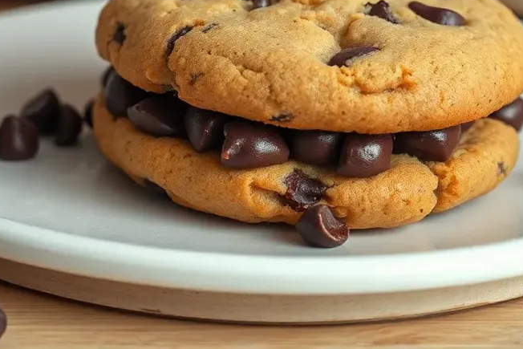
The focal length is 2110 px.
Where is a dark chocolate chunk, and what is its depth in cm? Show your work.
Location: (428, 144)
Edge pixels: (393, 146), (460, 140)
Apparent size = sqrt((460 - 393)^2 + (146 - 140)^2) = 67 px
Actual size ≈ 1.3 cm
Depth = focal length * actual size / apparent size = 2110 * 1.3 / 67 = 40.9 cm
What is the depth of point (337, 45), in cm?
41.4
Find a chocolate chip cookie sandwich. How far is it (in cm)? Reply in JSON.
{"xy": [310, 87], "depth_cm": 39.5}
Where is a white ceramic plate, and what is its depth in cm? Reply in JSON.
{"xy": [241, 253], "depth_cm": 39.4}
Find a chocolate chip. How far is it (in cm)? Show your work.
Location: (252, 146)
Edge pixels: (223, 143), (289, 151)
Apparent size = sqrt((289 - 223)^2 + (151 - 143)^2) = 66 px
Actual size ≈ 1.3 cm
Depth = focal length * actual size / apparent size = 2110 * 1.3 / 66 = 41.6 cm
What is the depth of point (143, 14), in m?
0.428
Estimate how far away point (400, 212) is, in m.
0.403
